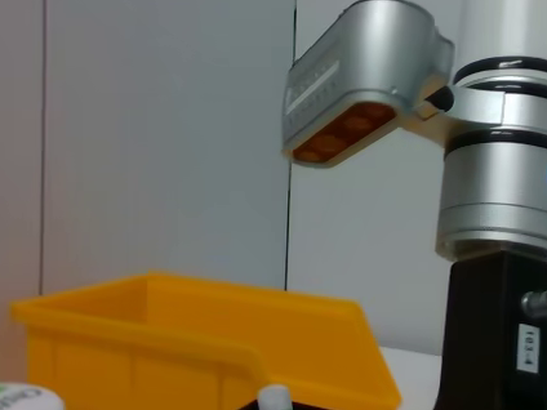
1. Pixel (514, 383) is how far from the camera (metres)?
Relative to the camera, pixel (514, 383) sits at a depth of 0.346 metres.
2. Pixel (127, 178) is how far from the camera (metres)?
Relative to the camera, pixel (127, 178) sits at a depth of 0.667 metres.
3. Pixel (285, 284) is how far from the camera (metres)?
Relative to the camera, pixel (285, 284) sits at a depth of 0.964 metres.
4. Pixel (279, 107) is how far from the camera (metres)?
Relative to the camera, pixel (279, 107) sits at a depth of 0.908 metres.
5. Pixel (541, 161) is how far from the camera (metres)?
Relative to the camera, pixel (541, 161) sits at a depth of 0.361 metres.
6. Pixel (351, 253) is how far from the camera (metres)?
Relative to the camera, pixel (351, 253) sits at a depth of 0.924 metres.
